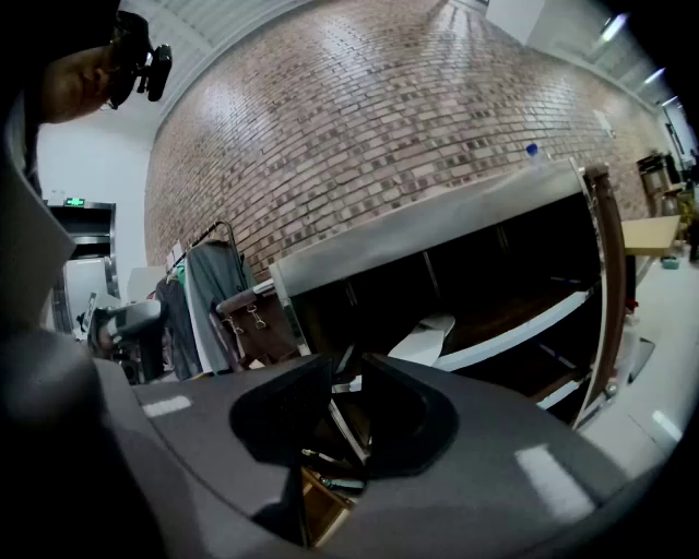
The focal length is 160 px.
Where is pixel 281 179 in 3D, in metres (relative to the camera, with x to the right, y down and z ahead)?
(-0.398, -0.564, 0.849)

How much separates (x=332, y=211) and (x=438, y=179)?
530 millimetres

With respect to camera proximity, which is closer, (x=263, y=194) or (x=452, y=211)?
(x=452, y=211)

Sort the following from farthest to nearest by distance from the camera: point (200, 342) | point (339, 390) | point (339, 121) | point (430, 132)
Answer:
point (339, 121)
point (430, 132)
point (200, 342)
point (339, 390)

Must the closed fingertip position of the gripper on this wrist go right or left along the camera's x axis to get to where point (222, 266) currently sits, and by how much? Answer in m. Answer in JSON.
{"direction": "left", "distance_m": 0.614}

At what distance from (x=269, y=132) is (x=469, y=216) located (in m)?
1.286

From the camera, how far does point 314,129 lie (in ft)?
2.515

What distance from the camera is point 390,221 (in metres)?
0.267

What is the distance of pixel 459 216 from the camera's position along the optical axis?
0.782 feet

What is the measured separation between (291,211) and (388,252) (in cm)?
76.5

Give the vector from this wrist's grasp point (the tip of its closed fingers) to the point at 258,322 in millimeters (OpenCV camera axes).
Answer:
(-222, 64, 272)

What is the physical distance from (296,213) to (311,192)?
13.8 cm

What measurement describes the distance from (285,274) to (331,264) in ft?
0.329

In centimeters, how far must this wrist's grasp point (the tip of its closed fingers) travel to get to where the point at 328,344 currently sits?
30.4

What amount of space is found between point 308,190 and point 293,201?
0.106 m

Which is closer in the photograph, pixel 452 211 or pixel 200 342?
pixel 452 211

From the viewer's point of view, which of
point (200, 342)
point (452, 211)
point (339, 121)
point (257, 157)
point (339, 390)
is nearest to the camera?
point (452, 211)

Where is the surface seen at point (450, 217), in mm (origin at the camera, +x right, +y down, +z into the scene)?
(167, -97, 242)

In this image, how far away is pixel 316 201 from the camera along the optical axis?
810 millimetres

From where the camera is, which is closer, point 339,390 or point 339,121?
point 339,390

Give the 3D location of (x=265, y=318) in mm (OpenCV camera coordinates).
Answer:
(-203, 103, 372)

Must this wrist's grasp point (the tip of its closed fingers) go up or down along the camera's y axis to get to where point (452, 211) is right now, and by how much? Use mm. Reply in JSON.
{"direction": "up", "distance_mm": 161}

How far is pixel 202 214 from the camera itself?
1.060 metres

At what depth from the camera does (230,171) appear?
946mm

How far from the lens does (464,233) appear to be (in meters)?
0.239

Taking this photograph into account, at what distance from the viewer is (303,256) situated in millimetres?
311

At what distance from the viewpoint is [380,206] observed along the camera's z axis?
0.733 meters
